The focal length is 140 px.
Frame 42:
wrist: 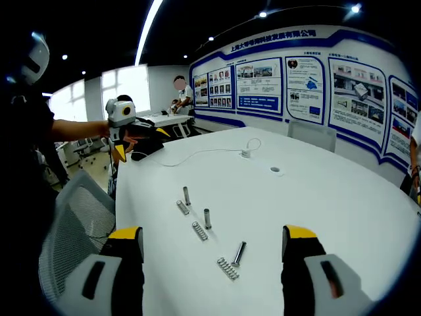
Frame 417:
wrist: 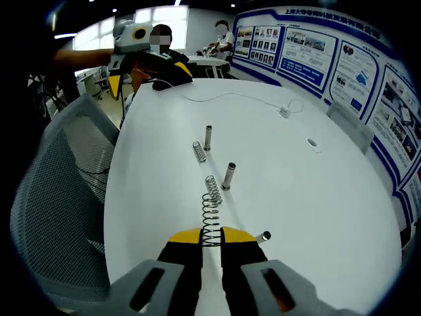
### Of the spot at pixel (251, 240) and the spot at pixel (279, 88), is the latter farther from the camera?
Yes

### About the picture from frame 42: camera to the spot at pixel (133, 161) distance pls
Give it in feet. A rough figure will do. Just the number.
2

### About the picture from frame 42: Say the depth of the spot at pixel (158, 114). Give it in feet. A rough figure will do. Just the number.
11

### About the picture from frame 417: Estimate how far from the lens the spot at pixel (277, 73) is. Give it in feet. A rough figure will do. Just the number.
7

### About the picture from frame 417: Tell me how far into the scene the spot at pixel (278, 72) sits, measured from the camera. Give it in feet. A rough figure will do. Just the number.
7

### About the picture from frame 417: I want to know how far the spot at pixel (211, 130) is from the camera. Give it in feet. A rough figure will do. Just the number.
1

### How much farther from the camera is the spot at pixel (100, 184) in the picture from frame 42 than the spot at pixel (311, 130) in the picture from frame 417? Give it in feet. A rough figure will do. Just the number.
5

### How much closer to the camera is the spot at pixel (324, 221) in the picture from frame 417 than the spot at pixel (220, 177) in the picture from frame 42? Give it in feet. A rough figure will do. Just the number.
1

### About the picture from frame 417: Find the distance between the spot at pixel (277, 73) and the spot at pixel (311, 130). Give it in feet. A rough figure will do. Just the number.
9

